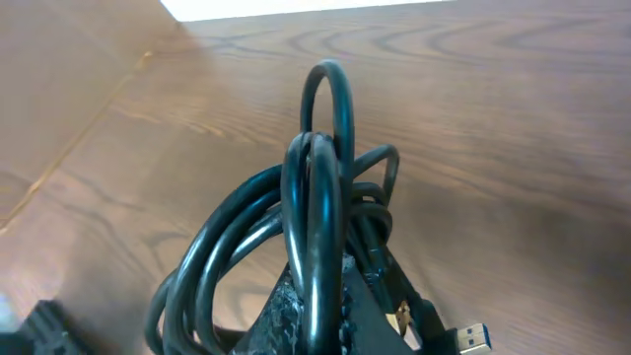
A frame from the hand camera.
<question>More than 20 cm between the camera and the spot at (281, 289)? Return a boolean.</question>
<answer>False</answer>
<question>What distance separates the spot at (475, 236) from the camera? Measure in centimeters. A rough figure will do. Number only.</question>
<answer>34</answer>
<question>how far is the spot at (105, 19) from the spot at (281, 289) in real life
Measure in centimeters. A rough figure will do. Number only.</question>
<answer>102</answer>
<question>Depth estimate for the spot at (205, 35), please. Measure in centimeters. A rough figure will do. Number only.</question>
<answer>85</answer>
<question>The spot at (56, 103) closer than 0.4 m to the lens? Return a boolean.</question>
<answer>False</answer>
